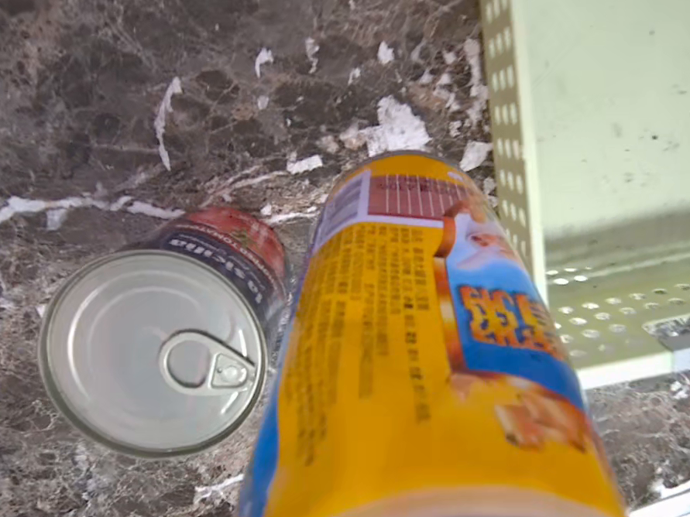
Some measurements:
Of the spot at pixel column 67, row 36 and the spot at pixel column 342, row 368, the more remote from the camera is the spot at pixel column 67, row 36.
Of the spot at pixel column 524, row 347 and the spot at pixel column 118, row 42, the more remote from the camera is the spot at pixel column 118, row 42.
Of the spot at pixel column 71, row 327 and the spot at pixel column 269, row 118, the more remote from the camera is the spot at pixel column 269, row 118.
